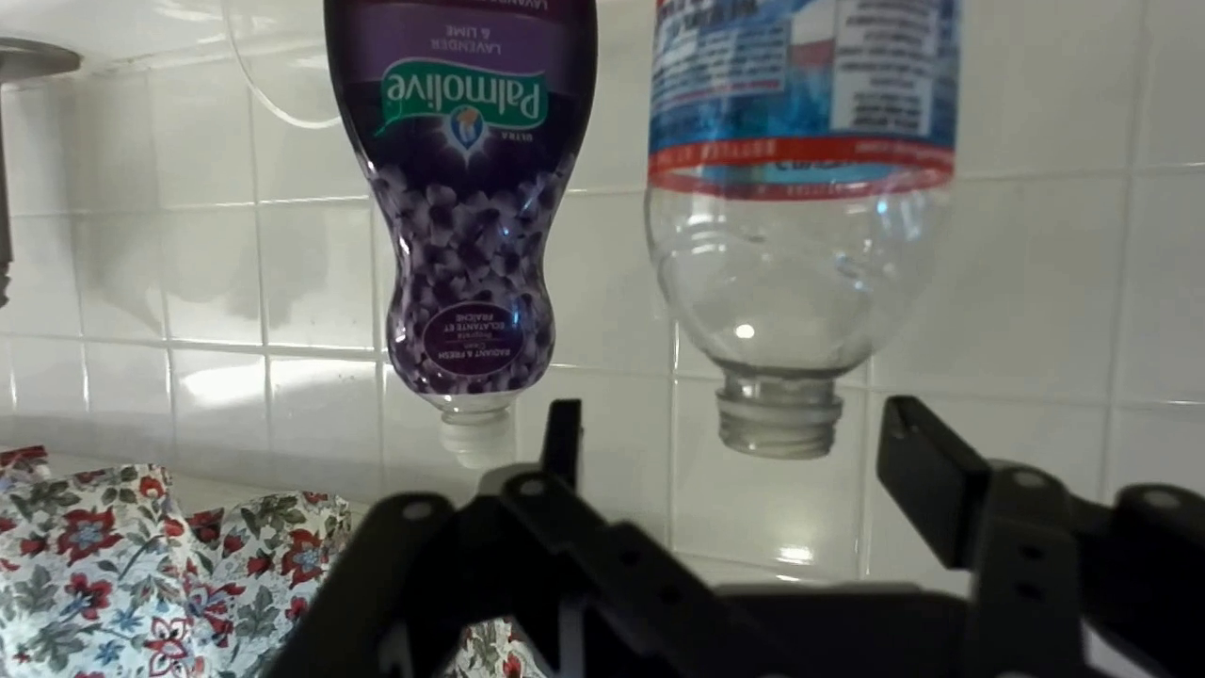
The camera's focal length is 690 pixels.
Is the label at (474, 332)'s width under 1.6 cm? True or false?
False

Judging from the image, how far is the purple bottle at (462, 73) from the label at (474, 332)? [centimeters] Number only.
9.3

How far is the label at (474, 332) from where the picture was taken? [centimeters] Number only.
25.8

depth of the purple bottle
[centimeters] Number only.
24.5

